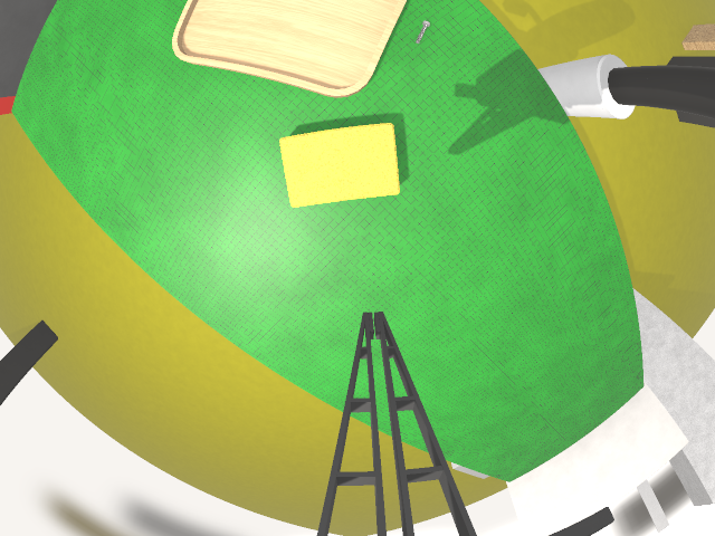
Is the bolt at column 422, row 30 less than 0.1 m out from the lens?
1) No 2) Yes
1) No
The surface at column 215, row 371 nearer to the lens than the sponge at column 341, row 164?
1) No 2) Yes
1) No
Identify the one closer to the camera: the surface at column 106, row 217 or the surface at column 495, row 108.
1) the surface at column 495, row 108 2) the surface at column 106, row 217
1) the surface at column 495, row 108
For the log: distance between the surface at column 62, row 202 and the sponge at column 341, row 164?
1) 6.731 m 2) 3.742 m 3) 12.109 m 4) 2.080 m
4) 2.080 m
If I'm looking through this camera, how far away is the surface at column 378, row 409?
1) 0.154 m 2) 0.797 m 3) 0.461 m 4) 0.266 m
3) 0.461 m
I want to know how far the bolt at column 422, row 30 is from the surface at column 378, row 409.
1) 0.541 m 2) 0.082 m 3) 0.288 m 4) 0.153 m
1) 0.541 m
